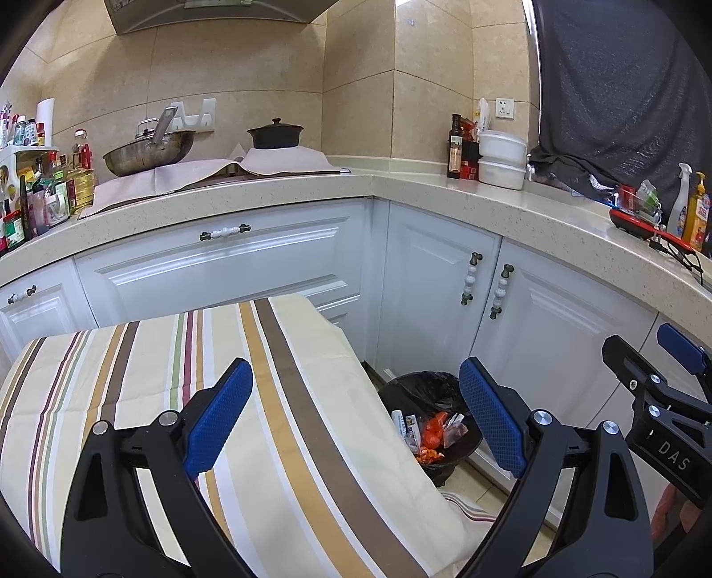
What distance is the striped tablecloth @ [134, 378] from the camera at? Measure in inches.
Its depth is about 11.7 inches.
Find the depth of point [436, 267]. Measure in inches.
Maybe 25.0 inches.
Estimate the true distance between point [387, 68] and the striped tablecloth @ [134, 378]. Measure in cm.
Estimated: 104.0 centimeters.
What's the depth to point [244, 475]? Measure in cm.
About 21.3 centimeters from the camera.
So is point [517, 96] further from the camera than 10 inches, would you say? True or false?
True
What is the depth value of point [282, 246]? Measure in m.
It's about 0.665 meters away.
